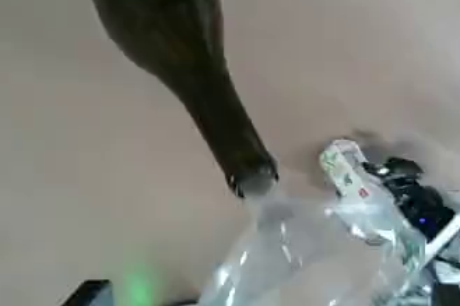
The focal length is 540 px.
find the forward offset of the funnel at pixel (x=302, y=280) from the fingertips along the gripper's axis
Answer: 121 millimetres
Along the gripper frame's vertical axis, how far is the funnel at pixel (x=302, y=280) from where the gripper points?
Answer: 52 millimetres down
